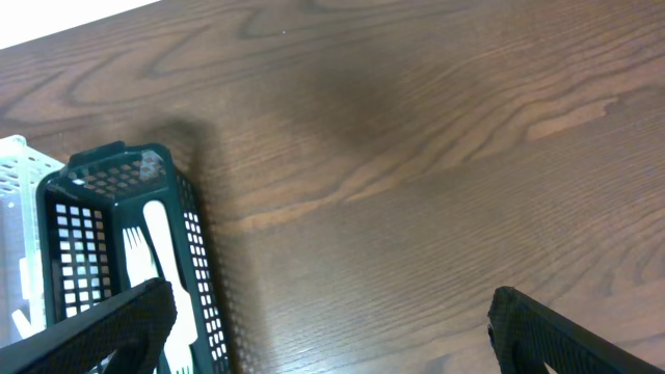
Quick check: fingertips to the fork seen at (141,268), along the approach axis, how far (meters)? Roughly 0.219 m.
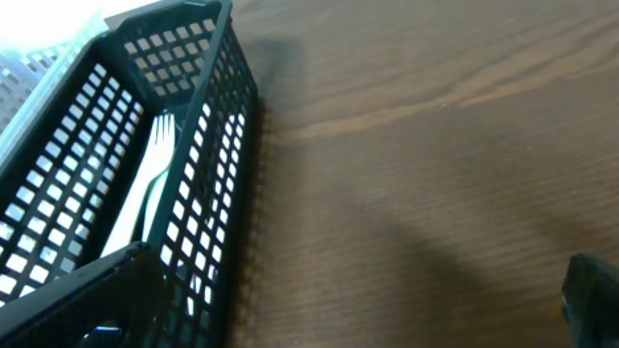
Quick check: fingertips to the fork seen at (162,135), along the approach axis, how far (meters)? Roughly 0.234 m.
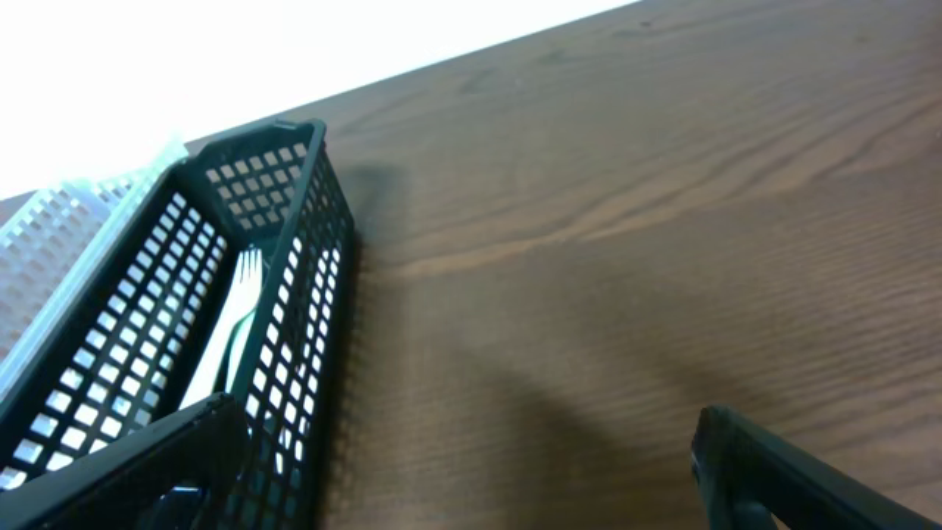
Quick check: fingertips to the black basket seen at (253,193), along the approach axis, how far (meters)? Roughly 0.279 m.
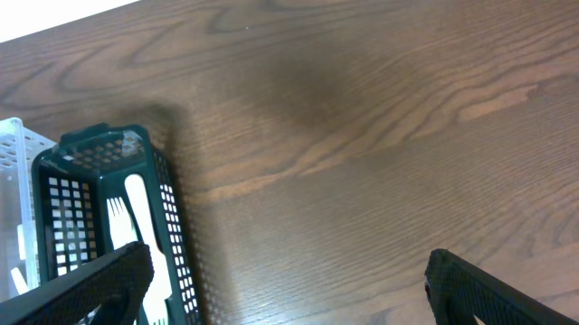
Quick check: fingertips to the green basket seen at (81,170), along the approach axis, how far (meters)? Roughly 0.245 m.
